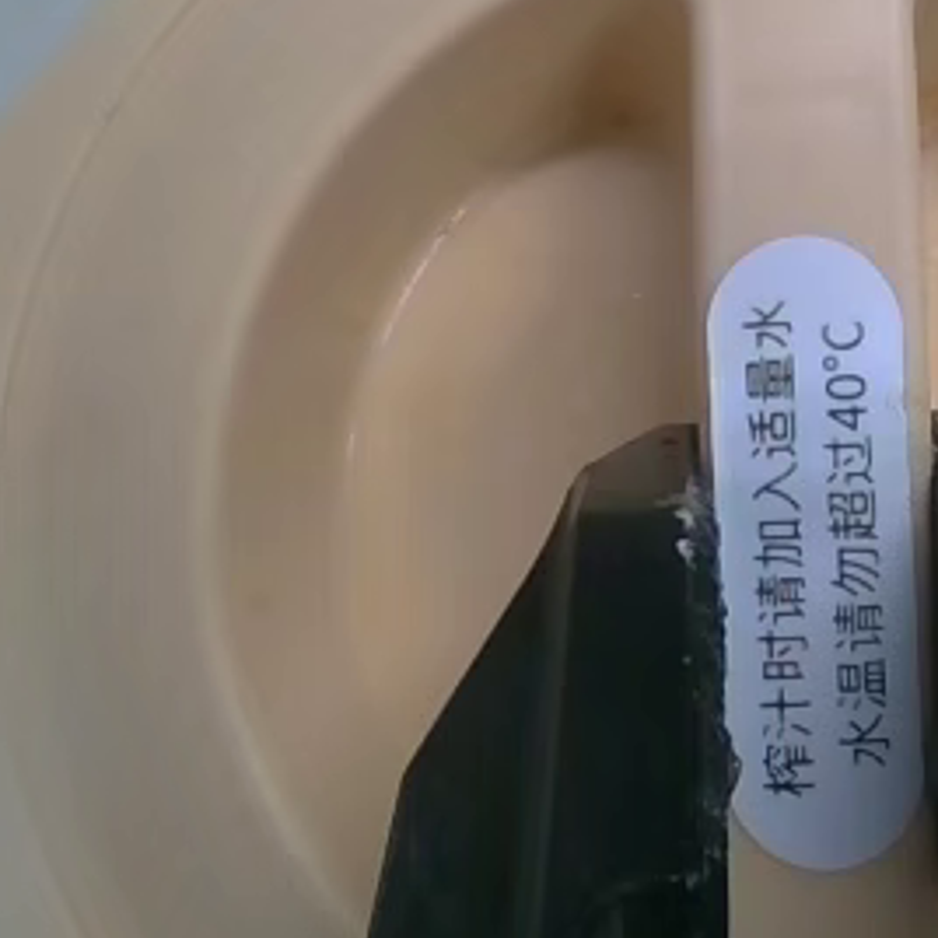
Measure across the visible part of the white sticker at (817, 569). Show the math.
Real size ~ 4.1 cm
Edges: (802, 238), (831, 871)
Size in pixels = sqrt((831 - 802)**2 + (871 - 238)**2) = 634 px
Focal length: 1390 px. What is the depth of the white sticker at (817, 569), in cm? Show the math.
Depth = focal length * real size / size in pixels = 1390 * 4.1 / 634 = 9.0 cm
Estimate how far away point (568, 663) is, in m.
0.069
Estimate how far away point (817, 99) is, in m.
0.098
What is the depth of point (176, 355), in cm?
10.2
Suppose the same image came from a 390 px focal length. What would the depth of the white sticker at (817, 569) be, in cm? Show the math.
Depth = focal length * real size / size in pixels = 390 * 4.1 / 634 = 2.5 cm
